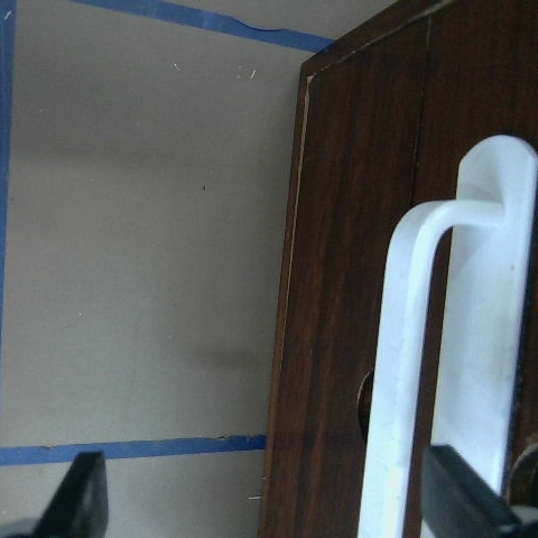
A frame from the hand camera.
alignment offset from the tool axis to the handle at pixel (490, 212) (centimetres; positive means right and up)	+6.8, +7.6
